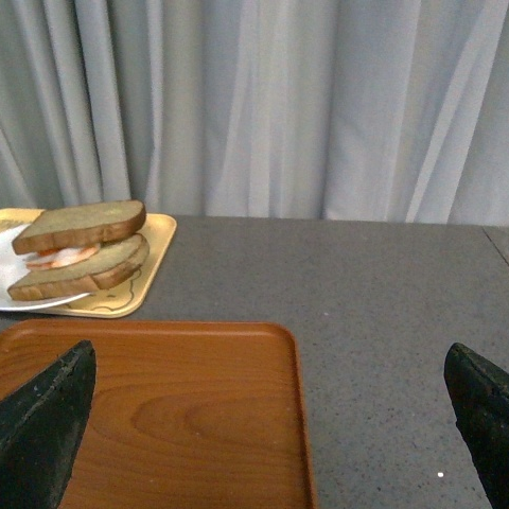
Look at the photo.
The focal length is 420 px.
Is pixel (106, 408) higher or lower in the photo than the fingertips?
lower

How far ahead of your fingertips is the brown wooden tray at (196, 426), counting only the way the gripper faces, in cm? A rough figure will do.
16 centimeters

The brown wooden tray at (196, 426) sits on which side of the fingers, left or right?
left

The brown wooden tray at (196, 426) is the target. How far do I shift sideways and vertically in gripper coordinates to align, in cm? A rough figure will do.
left: 4 centimeters, down: 23 centimeters

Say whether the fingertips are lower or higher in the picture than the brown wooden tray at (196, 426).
higher

